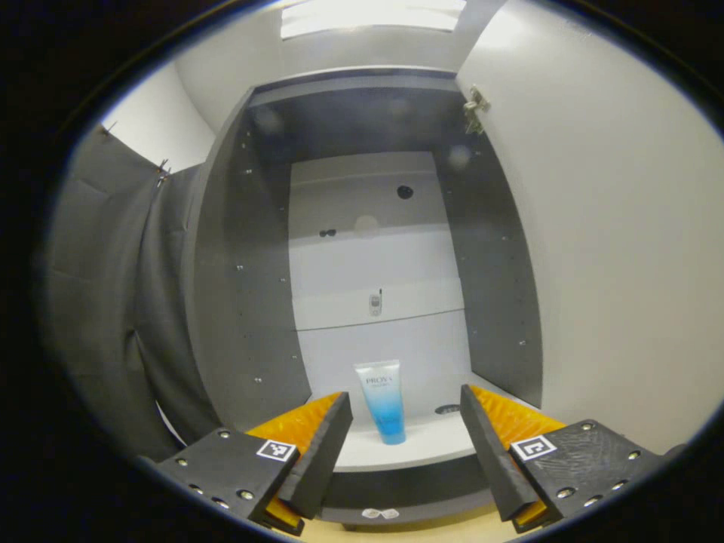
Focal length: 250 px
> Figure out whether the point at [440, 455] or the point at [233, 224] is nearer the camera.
The point at [440, 455].
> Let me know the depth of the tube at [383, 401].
25.0 cm.
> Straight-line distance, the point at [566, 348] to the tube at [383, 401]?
21.9 cm.
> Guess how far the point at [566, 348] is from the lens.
16.7 cm.
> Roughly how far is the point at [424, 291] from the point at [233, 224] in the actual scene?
40.4 cm.
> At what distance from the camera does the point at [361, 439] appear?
27.0 cm.
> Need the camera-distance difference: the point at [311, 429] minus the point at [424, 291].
-42.0 cm.
